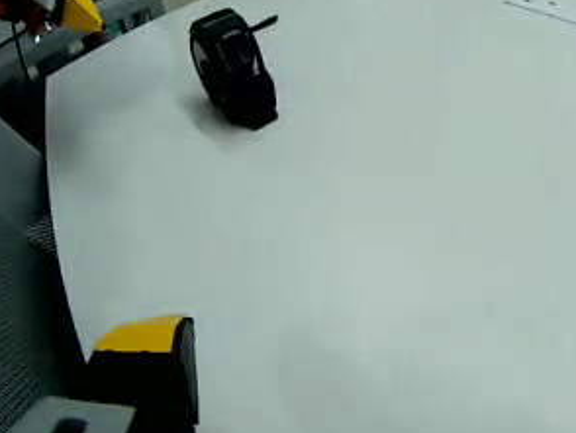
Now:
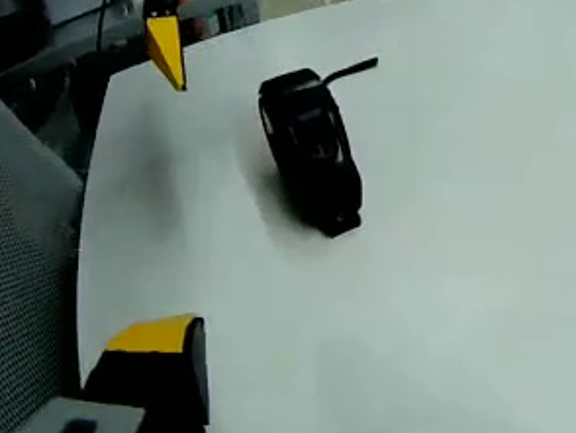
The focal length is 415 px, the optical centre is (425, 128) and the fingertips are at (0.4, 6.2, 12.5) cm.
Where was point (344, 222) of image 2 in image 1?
[265, 116]
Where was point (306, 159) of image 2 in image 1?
[231, 69]
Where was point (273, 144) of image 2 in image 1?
[203, 74]
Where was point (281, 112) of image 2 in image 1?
[208, 38]
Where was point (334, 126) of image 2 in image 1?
[249, 42]
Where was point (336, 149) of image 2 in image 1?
[252, 58]
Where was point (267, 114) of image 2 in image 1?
[198, 44]
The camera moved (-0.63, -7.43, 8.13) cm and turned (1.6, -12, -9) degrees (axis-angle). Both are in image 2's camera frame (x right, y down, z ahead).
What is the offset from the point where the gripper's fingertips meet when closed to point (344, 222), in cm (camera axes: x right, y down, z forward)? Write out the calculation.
Match in image 1: (265, 116)
Lens distortion: small
Corrected for the turn = (265, 116) rotated by (-1.6, 12, 9) degrees = (361, 111)
Shift in y = 111 − 222 = -111 px
Pixels from centre = 111 − 128 = -17 px
Depth = (focal length × move down − pixels from centre × move ahead) / shift = (415 × (-7.43) − (-17) × 8.13) / (-111) = (-3083.45 − (-138.21)) / (-111) = -2945.24 / (-111) = 26.5 cm
Right of the camera ≈ -5.3 cm
Down from the camera ≈ 6.2 cm
Offset = (right, down, depth) − fingertips = (-5.3, 6.2, 26.5) − (0.4, 6.2, 12.5) = (-5.7, 0.0, 14.0) cm
If I closed now, would that point be between the fingertips? no
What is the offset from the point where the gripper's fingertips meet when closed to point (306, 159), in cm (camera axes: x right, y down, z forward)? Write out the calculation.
Match in image 1: (231, 69)
Lens distortion: too large to triangulate
Estimated depth ≈ 24.2 cm
Right of the camera ≈ -7.2 cm
Down from the camera ≈ 1.9 cm
Offset = (right, down, depth) − fingertips = (-7.2, 1.9, 24.2) − (0.4, 6.2, 12.5) = (-7.6, -4.3, 11.7) cm
If I closed now, would that point be between the fingertips? no
